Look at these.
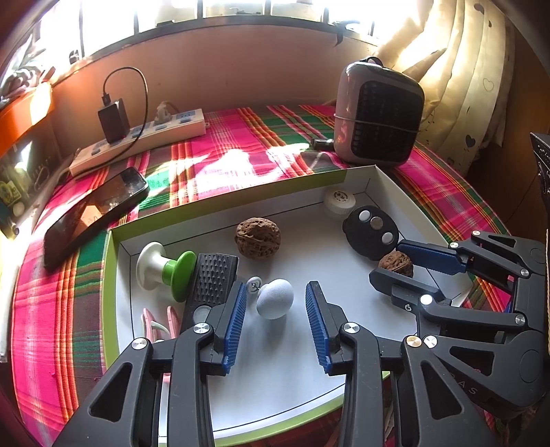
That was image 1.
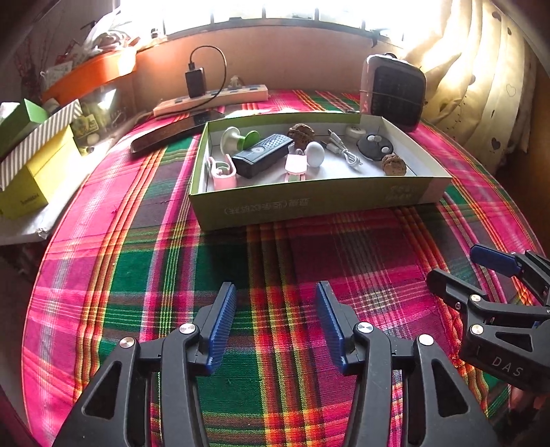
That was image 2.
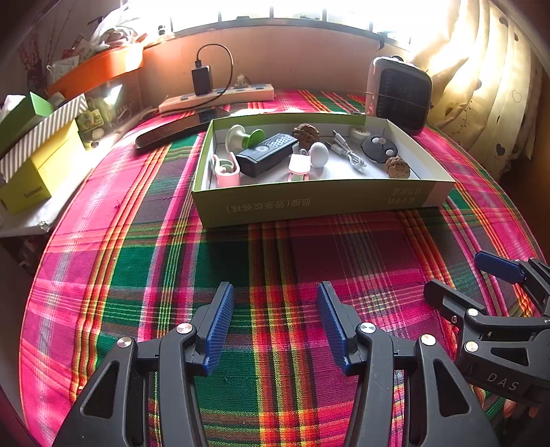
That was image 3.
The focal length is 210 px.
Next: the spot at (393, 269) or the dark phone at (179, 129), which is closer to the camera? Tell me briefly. The spot at (393, 269), by the look of it.
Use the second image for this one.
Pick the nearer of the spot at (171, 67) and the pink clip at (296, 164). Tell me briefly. The pink clip at (296, 164) is the nearer one.
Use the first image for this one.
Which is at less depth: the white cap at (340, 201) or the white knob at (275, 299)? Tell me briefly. The white knob is in front.
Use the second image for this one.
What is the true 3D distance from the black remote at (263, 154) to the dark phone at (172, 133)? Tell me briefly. Straight line: 7.2 inches.
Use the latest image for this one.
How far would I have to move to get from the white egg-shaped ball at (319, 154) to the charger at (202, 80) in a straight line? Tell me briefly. I get 13.9 inches.
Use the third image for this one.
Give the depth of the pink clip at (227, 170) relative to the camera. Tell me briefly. 7.3 inches, roughly.
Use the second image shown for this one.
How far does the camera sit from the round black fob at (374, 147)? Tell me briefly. It's roughly 8.5 inches from the lens.
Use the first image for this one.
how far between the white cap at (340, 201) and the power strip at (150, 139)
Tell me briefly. Around 11.2 inches.
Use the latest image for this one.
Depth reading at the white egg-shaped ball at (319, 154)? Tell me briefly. Its depth is about 7.7 inches.
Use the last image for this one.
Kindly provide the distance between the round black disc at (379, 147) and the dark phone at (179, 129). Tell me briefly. I'd say 11.0 inches.
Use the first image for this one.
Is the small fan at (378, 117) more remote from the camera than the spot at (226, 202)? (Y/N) Y
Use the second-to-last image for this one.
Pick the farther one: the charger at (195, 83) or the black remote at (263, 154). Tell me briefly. Farther: the charger
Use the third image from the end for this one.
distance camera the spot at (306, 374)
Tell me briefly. Somewhere near 4.1 inches.
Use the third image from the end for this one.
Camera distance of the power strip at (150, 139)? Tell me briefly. Approximately 10.2 inches.
